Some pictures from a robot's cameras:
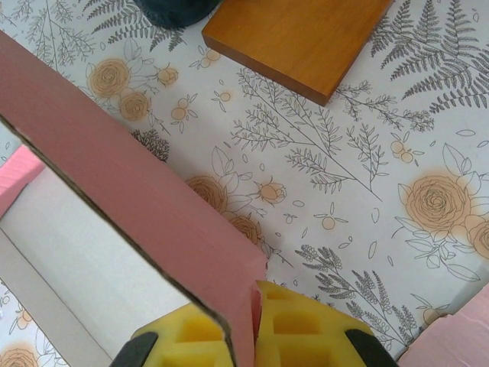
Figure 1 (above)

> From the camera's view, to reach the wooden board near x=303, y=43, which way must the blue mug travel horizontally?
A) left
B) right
B) right
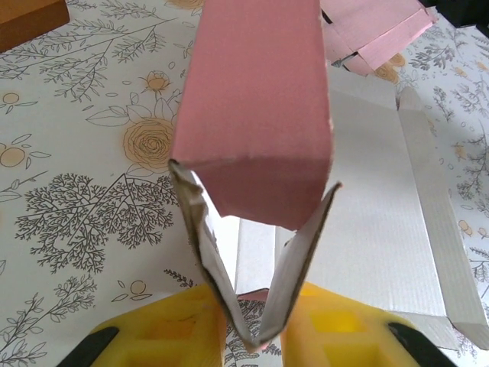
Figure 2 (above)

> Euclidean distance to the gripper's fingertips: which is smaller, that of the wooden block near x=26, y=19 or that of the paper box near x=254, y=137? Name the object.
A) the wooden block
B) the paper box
B) the paper box
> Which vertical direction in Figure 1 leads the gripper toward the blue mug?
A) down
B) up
B) up
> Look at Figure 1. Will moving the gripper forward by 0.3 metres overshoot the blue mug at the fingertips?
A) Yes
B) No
A) Yes
